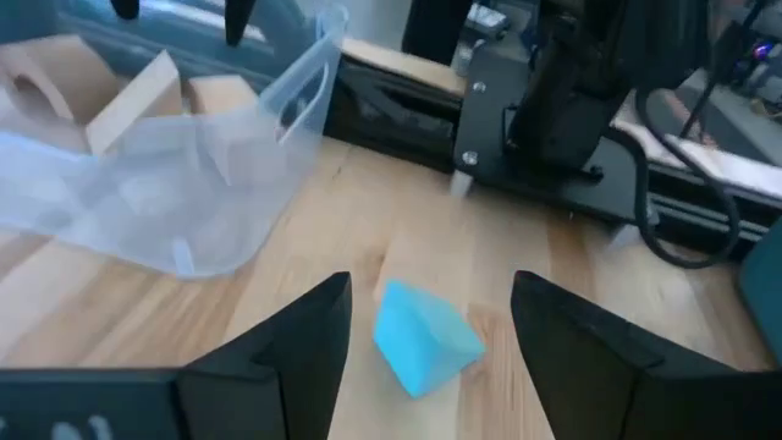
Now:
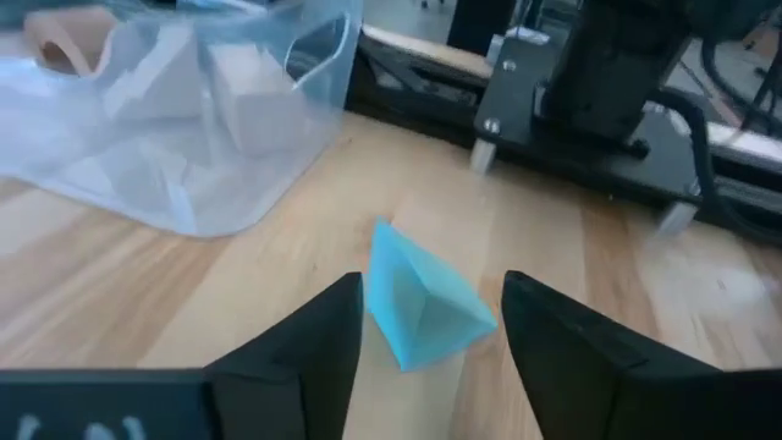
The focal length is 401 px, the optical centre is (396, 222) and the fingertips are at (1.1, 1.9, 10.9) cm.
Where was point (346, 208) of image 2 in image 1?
[340, 240]
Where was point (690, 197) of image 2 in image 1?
[635, 221]
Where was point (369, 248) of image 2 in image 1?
[372, 288]
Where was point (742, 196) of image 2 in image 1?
[672, 211]
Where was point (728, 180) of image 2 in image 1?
[662, 197]
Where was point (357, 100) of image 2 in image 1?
[335, 126]
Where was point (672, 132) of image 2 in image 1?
[621, 159]
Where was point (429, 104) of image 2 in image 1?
[409, 134]
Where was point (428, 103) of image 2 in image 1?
[407, 133]
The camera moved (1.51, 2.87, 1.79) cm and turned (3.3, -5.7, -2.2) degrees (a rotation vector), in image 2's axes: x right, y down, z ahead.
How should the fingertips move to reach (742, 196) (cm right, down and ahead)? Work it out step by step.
Match in image 1: (672, 211)
Lens distortion: small
With the camera's turn undone = (672, 211) rotated by (-3.3, 5.7, 2.2) degrees = (735, 246)
Shift in y = 246 - 196 = 50 px
Pixels from centre = 246 - 222 = 24 px
Depth = (focal length · move down - pixels from centre · move ahead) / shift = (401 · 2.87 - 24 · 1.79) / 50 = (1150.87 - 42.96) / 50 = 1107.91 / 50 = 22.2 cm
Right of the camera ≈ 19.4 cm
Down from the camera ≈ -1.5 cm
From the fingertips = (right, down, depth) - fingertips = (19.4, -1.5, 22.2) - (1.1, 1.9, 10.9) = (18.3, -3.4, 11.3) cm
Would the fingertips close on that exact spot? no
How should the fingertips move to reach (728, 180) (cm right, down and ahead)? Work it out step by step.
Match in image 1: (662, 197)
Lens distortion: small
With the camera's turn undone = (662, 197) rotated by (-3.3, 5.7, 2.2) degrees = (724, 231)
Shift in y = 231 - 180 = 51 px
Pixels from centre = 231 - 222 = 9 px
Depth = (focal length · move down - pixels from centre · move ahead) / shift = (401 · 2.87 - 9 · 1.79) / 51 = (1150.87 - 16.11) / 51 = 1134.76 / 51 = 22.3 cm
Right of the camera ≈ 18.8 cm
Down from the camera ≈ -2.3 cm
From the fingertips = (right, down, depth) - fingertips = (18.8, -2.3, 22.3) - (1.1, 1.9, 10.9) = (17.7, -4.2, 11.4) cm
Would the fingertips close on that exact spot? no
